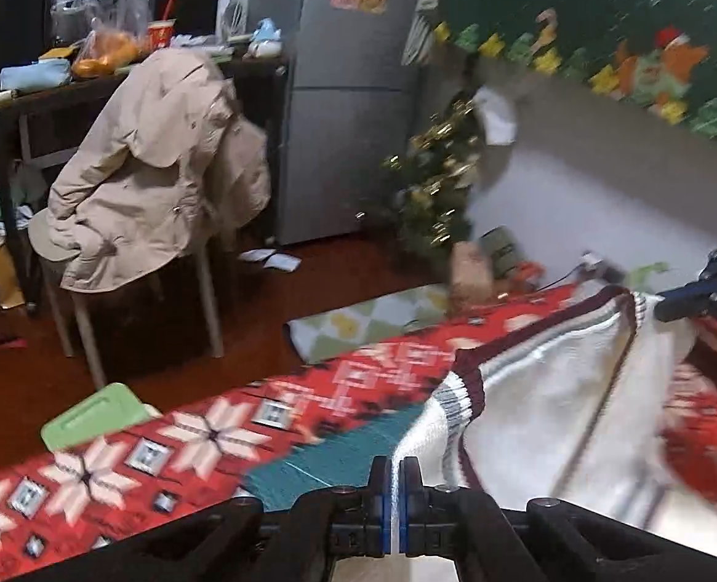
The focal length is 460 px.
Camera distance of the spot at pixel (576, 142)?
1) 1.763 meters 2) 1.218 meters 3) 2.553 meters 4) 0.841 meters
2) 1.218 meters
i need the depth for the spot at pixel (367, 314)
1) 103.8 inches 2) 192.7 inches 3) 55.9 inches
3) 55.9 inches
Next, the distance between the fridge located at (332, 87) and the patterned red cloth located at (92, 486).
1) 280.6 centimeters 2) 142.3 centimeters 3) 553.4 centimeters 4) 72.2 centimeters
2) 142.3 centimeters
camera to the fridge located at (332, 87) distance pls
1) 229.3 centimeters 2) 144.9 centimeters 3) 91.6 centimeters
2) 144.9 centimeters
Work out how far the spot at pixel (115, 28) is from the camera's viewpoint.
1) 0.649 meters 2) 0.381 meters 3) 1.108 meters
3) 1.108 meters
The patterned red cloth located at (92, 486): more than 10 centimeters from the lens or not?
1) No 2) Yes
2) Yes
